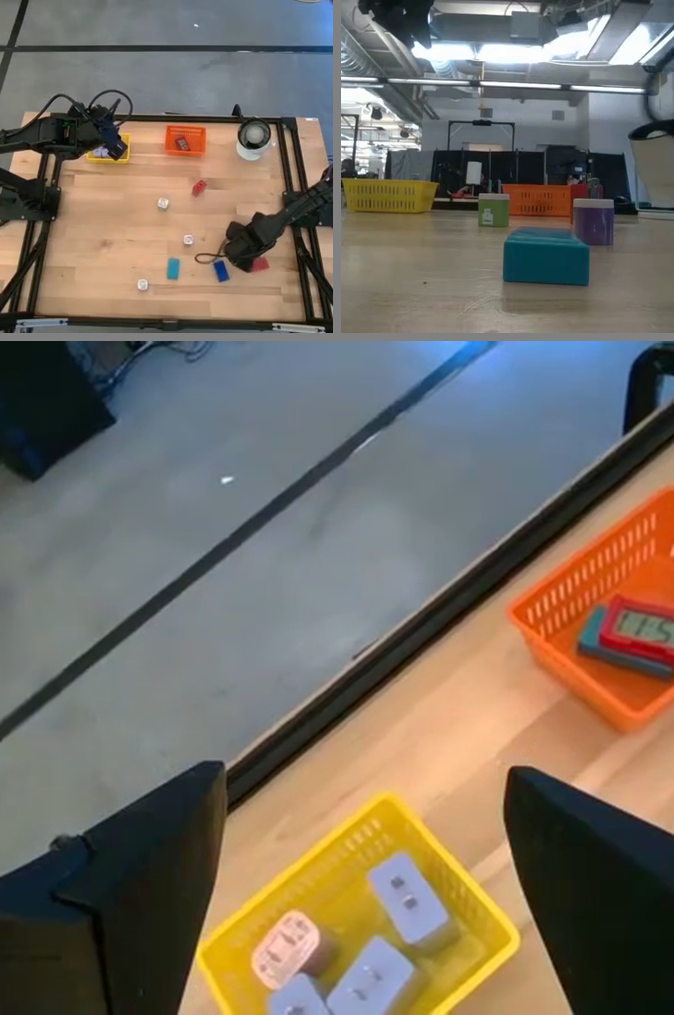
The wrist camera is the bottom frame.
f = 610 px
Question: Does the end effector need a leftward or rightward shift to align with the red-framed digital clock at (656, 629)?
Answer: right

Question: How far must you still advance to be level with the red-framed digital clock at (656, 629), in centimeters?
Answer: 28.2 cm

